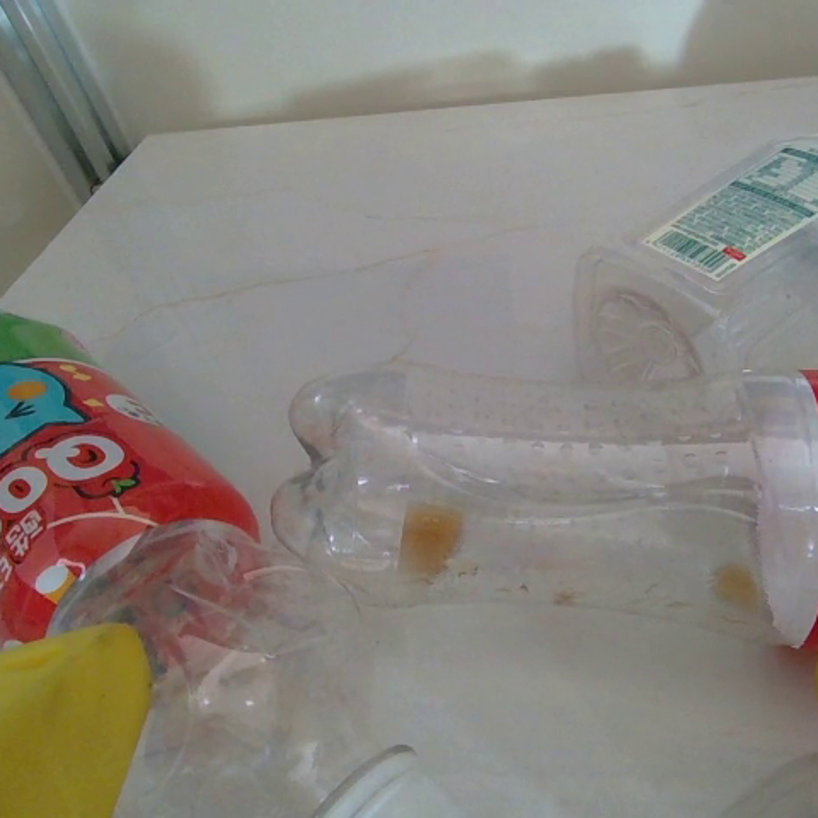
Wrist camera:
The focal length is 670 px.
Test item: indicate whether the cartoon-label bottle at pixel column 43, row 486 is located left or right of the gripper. Pretty sure it's left.
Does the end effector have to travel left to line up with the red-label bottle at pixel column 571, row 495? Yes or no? No
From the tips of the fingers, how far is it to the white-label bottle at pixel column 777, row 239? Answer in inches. 5.6 inches, roughly.
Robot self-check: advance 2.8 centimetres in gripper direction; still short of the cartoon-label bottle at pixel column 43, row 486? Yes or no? Yes
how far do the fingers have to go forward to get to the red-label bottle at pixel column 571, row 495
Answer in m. Around 0.058 metres to go.
